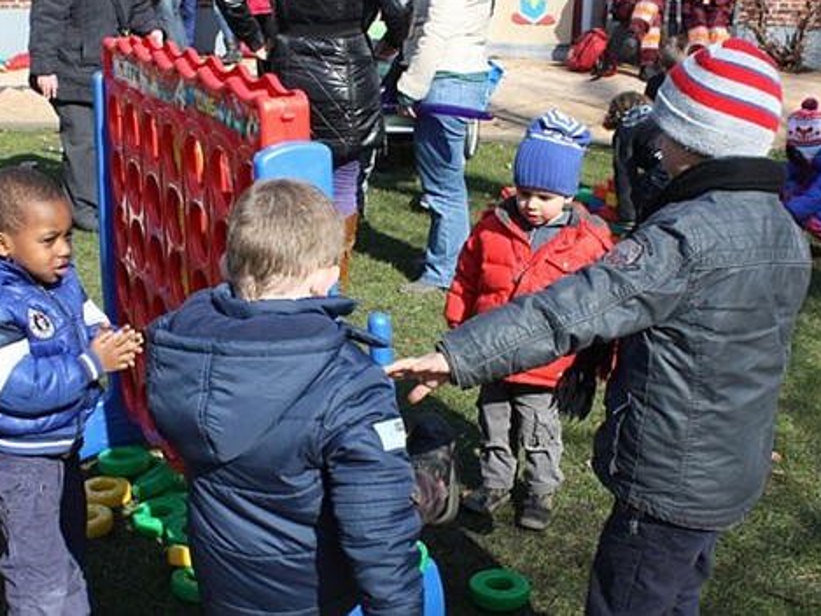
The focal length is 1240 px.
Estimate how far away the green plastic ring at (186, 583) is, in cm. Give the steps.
Edges: (188, 568), (188, 604)
Real span ≈ 11.2 cm
Apparent span = 604 − 568 = 36 px
Depth = focal length × real span / apparent span = 1240 × 11.2 / 36 = 385.8 cm
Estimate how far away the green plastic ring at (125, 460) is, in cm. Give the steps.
Edges: (97, 456), (151, 465)
Real span ≈ 20.7 cm
Apparent span = √((151 − 97)² + (465 − 456)²) = 55 px
Depth = focal length × real span / apparent span = 1240 × 20.7 / 55 = 466.7 cm
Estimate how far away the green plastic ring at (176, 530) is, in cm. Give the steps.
Edges: (176, 514), (176, 544)
Real span ≈ 10.1 cm
Apparent span = 544 − 514 = 30 px
Depth = focal length × real span / apparent span = 1240 × 10.1 / 30 = 417.5 cm
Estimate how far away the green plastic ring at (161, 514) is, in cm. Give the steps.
Edges: (131, 516), (185, 516)
Real span ≈ 19.0 cm
Apparent span = 185 − 131 = 54 px
Depth = focal length × real span / apparent span = 1240 × 19.0 / 54 = 436.3 cm
